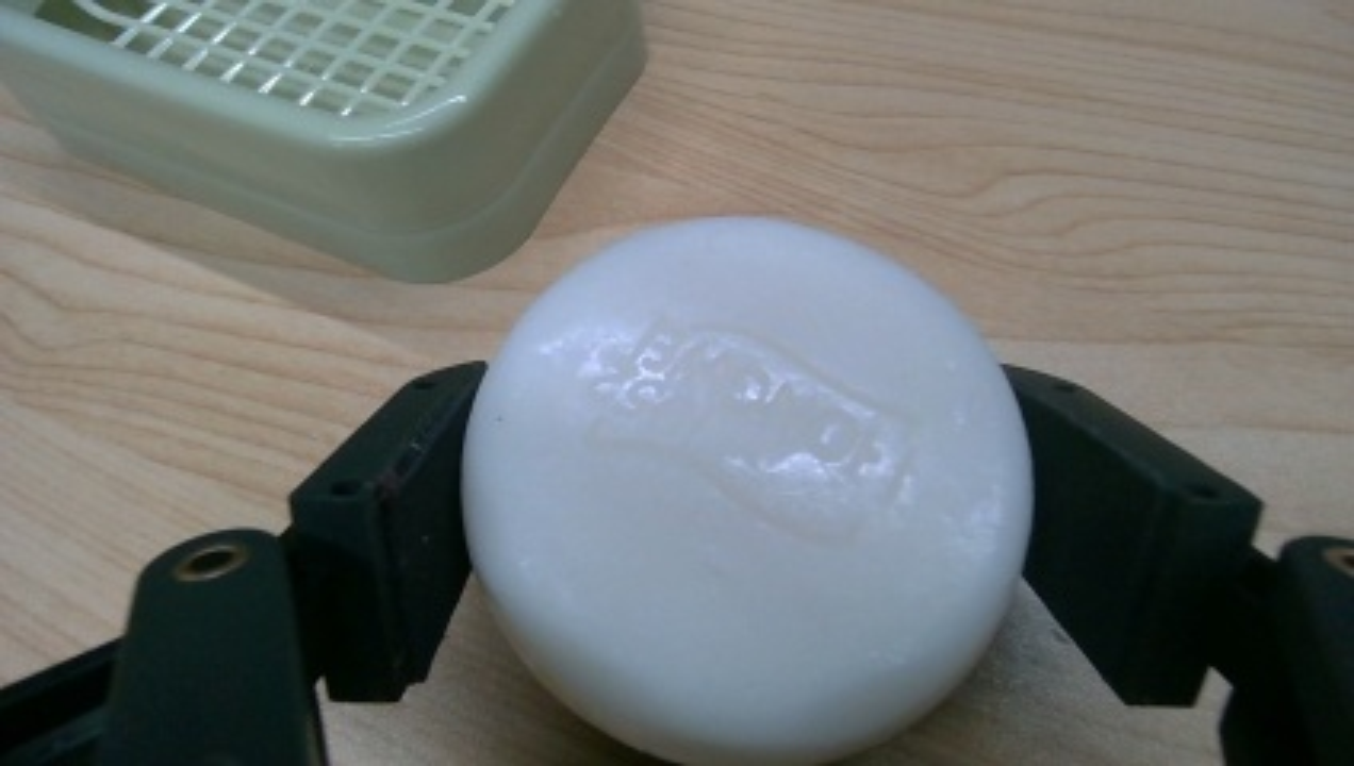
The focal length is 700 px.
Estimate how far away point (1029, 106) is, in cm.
14.7
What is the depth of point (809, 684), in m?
0.064
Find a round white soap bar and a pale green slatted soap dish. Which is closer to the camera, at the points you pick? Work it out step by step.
Round white soap bar: pixel (745, 483), depth ~ 7.1 cm
Pale green slatted soap dish: pixel (378, 122), depth ~ 10.6 cm
Comparison: 7.1 < 10.6
Closer to the camera: round white soap bar
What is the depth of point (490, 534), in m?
0.073
